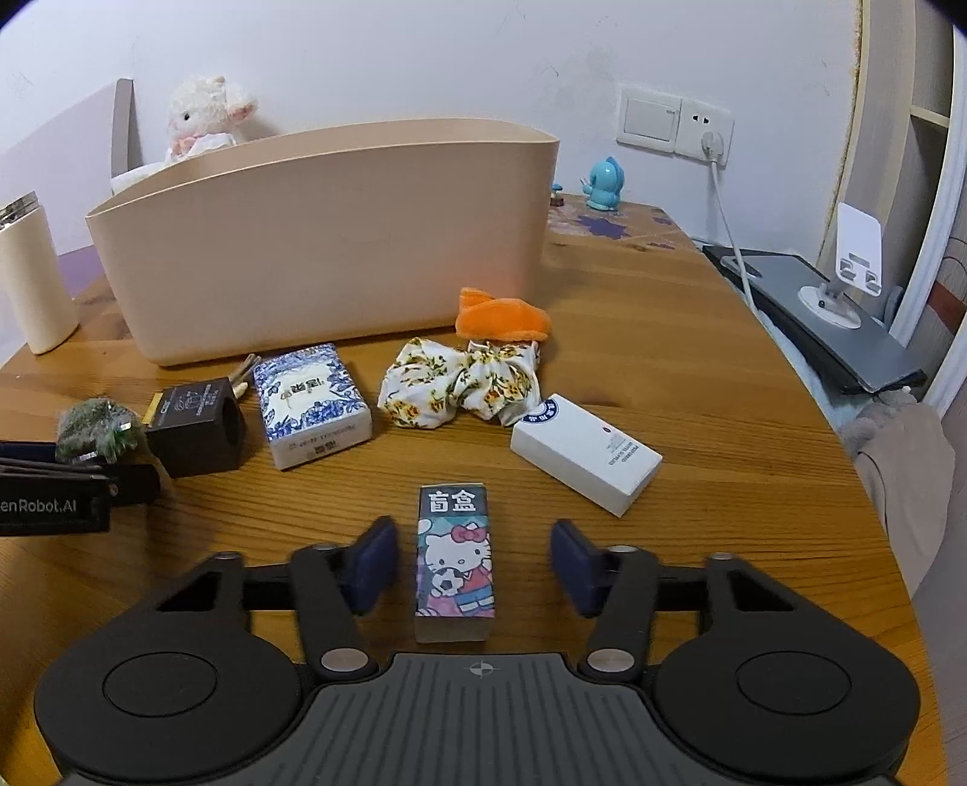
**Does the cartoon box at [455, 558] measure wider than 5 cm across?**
no

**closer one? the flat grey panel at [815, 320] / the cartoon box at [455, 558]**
cartoon box

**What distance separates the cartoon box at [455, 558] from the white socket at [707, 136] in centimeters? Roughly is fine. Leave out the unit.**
63

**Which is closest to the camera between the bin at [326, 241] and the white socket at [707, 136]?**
bin

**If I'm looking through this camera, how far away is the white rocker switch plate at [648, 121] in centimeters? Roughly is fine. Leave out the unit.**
47

